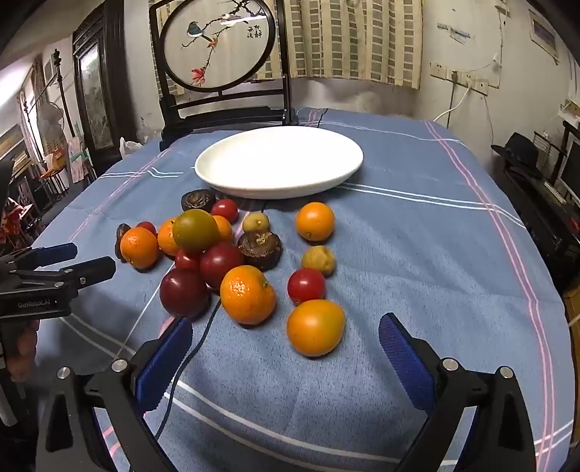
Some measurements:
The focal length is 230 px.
point (276,348) depth = 6.0 inches
point (342,89)–point (284,332) distance = 46.6 inches
estimated depth of point (323,70) = 33.9 inches
point (342,89) depth (from camera) = 38.6 inches
dist point (323,70) to point (261,250) = 40.6 inches
nearest pick (point (284,332), point (389,101)) = Point (284,332)
point (261,250) observed depth = 8.0 inches
point (399,310) distance to camera = 6.5 inches
